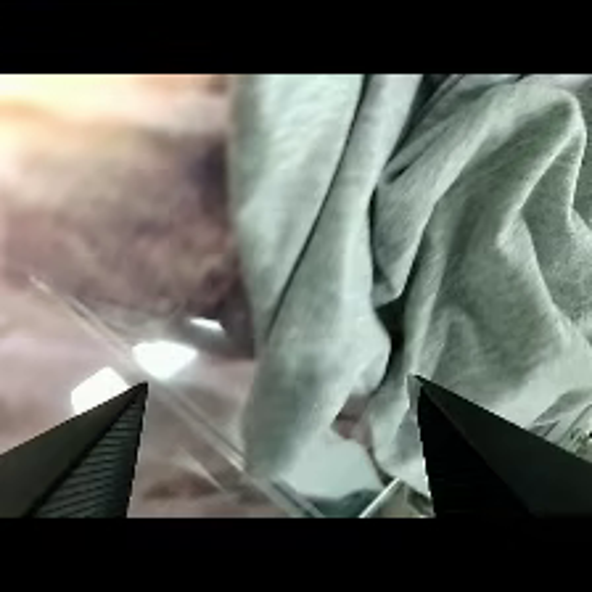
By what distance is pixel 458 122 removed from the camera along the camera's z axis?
24.3 centimetres

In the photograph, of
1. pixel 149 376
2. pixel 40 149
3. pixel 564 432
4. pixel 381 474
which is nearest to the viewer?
pixel 40 149

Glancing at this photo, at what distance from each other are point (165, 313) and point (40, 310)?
41mm

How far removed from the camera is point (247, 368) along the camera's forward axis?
237mm

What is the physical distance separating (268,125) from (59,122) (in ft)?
0.21

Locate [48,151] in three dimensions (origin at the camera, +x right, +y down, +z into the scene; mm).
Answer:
(-55, -37, 153)

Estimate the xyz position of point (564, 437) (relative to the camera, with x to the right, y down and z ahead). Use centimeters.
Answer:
(22.8, 10.4, 50.2)

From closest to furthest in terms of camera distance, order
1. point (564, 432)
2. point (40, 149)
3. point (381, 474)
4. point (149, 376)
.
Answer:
point (40, 149) < point (149, 376) < point (381, 474) < point (564, 432)

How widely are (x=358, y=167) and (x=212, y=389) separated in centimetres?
9.5

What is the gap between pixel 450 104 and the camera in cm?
24.5

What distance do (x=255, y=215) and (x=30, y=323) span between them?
77 mm

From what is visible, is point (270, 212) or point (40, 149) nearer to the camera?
point (40, 149)

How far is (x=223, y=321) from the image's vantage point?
8.60 inches

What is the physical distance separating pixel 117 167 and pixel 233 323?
2.94 inches

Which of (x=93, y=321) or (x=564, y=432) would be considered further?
(x=564, y=432)

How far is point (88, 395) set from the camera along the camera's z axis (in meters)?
0.19

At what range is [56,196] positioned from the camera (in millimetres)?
159

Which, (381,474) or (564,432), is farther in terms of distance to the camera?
(564,432)

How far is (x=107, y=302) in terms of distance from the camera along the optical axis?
0.18m

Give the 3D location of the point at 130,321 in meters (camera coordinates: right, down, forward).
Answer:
(-0.044, 0.005, 0.192)

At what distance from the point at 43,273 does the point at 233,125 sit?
69 mm

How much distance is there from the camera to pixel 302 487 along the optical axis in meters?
0.30

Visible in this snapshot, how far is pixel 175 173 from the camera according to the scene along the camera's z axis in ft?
0.59
